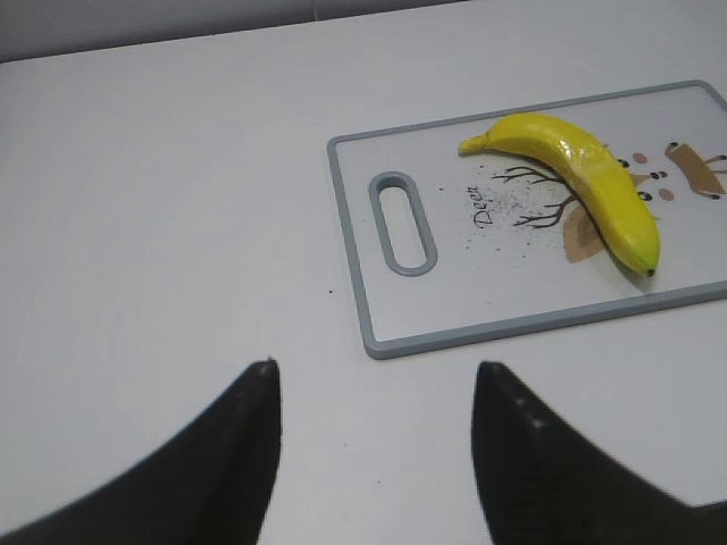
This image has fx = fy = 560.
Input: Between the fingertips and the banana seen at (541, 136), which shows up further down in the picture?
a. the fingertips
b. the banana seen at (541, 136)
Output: a
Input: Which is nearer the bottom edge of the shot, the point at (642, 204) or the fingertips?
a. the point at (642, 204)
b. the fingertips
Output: b
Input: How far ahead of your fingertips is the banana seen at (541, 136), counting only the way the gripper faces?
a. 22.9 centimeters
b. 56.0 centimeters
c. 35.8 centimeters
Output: c
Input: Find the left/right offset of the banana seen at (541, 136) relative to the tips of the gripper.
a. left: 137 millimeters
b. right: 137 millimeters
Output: b
